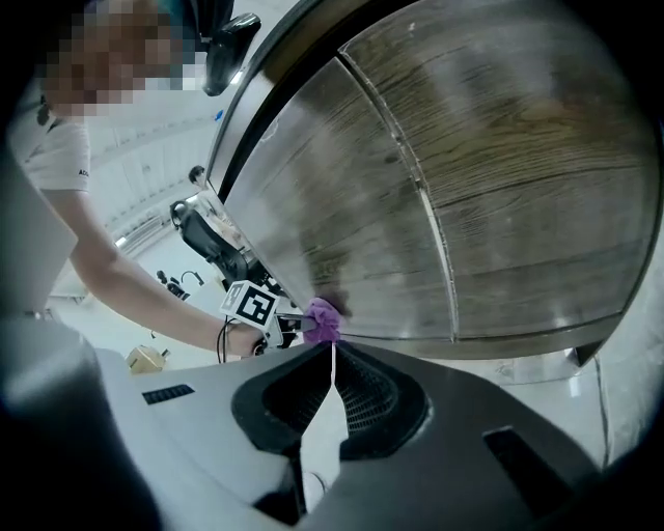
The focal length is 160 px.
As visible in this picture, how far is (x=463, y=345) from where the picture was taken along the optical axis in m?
0.232

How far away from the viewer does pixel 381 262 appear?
0.717 ft

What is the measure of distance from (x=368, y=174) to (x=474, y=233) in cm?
13.2

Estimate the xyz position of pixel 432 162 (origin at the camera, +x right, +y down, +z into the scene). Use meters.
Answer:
(0.092, -0.097, 0.118)

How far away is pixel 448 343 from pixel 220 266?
135.4 centimetres

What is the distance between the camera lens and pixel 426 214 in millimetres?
150

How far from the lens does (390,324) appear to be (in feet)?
0.969

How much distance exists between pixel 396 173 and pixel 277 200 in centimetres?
18.4

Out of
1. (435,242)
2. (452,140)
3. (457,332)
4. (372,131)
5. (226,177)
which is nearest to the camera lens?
(452,140)

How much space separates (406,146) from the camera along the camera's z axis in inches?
4.77

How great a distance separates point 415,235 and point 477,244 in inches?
2.85

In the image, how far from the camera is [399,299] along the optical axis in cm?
24.2

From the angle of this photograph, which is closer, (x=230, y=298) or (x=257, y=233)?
(x=230, y=298)

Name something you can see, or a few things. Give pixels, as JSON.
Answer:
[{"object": "doors", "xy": [497, 342]}]

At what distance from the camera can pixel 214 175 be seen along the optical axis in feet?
0.900

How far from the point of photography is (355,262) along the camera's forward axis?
0.794ft

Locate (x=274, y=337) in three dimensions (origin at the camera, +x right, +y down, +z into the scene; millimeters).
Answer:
(-103, 125, 245)

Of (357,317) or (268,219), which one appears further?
(357,317)
